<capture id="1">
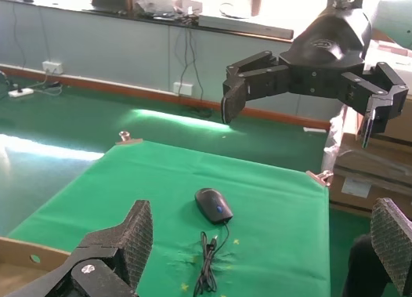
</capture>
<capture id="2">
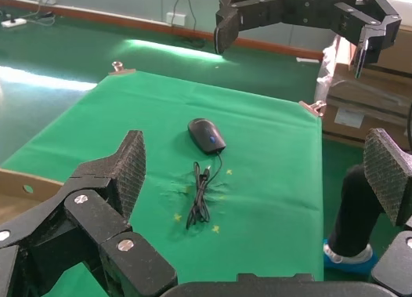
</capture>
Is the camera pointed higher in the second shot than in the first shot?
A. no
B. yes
A
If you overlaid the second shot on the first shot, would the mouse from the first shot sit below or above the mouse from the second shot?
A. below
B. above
A
